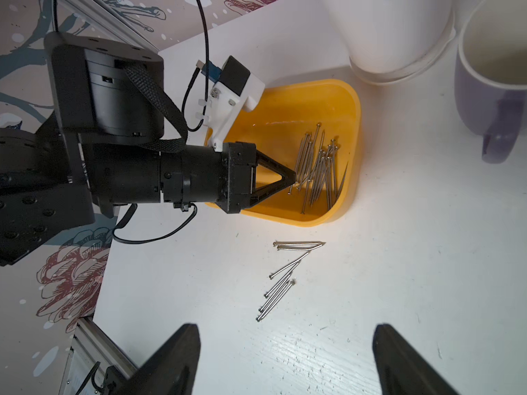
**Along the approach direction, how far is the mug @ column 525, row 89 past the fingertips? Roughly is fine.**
Still 10cm.

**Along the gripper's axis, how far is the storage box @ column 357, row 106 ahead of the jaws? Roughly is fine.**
Still 20cm.

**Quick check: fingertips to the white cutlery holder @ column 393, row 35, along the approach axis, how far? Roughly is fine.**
Something like 21cm.

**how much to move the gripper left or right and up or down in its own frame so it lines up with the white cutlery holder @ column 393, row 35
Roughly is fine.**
The gripper should go 10cm to the right and 12cm up.

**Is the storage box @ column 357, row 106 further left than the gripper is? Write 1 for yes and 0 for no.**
0

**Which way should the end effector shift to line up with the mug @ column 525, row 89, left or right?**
For the mug @ column 525, row 89, it's right.

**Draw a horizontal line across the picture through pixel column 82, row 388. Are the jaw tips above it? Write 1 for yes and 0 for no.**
1.

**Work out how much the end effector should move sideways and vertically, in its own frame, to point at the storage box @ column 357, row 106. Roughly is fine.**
In the end effector's frame, pointing the fingers straight at the storage box @ column 357, row 106 calls for a shift of 7cm to the right and 6cm up.

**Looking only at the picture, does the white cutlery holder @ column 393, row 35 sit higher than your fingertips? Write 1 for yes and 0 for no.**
1.

